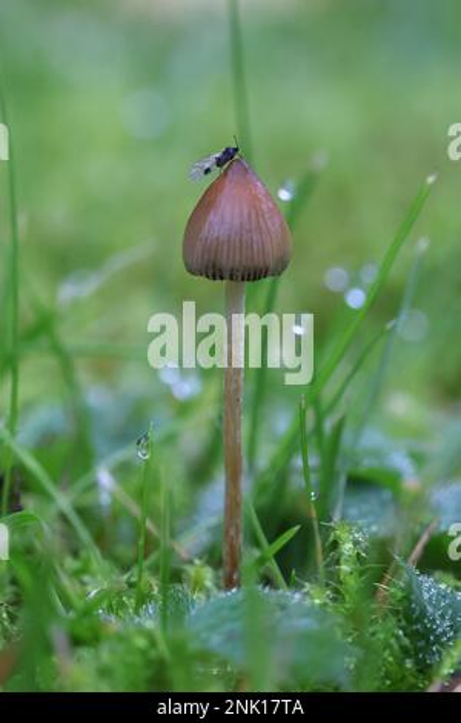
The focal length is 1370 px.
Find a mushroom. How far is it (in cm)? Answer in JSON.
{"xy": [235, 259], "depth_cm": 15.3}
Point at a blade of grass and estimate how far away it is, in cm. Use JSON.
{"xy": [269, 306], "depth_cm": 18.8}
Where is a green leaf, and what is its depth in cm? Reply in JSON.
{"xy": [280, 633], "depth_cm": 13.8}
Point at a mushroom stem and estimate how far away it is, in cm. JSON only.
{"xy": [232, 433], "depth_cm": 16.5}
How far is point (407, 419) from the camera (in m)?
0.245
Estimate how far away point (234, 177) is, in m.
0.155
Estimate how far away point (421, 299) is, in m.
0.279
